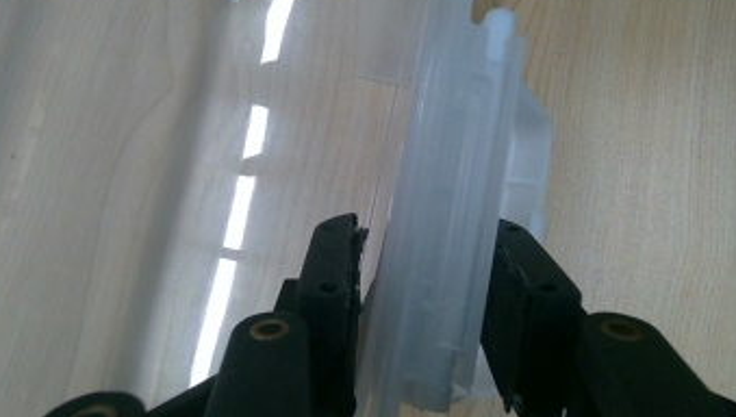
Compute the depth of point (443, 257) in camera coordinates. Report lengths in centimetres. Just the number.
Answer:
6.5
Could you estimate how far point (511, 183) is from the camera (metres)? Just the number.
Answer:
0.111
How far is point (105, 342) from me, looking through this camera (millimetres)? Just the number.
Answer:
156
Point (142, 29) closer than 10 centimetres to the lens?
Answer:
no
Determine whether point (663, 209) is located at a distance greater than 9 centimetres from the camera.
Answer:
yes
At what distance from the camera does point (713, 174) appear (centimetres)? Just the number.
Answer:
17.5
